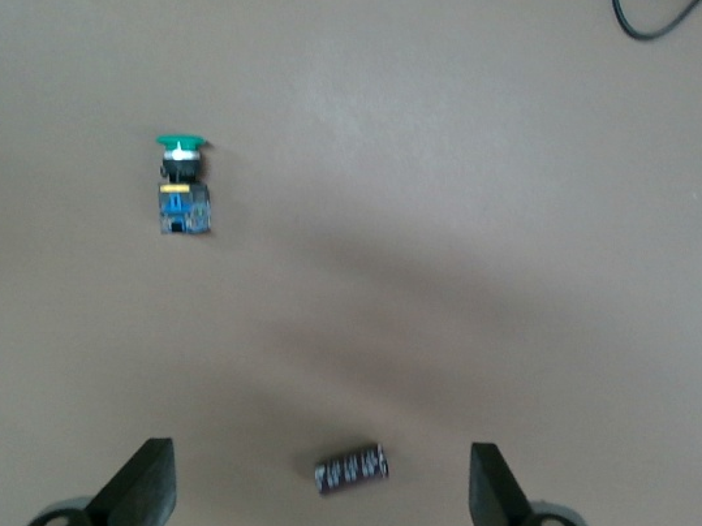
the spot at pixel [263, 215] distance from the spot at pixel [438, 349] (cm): 19.0
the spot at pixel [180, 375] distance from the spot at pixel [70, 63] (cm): 28.7
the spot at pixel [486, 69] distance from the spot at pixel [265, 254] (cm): 23.6
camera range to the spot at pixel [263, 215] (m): 0.434
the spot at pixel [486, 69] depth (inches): 15.6
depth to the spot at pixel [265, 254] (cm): 43.9
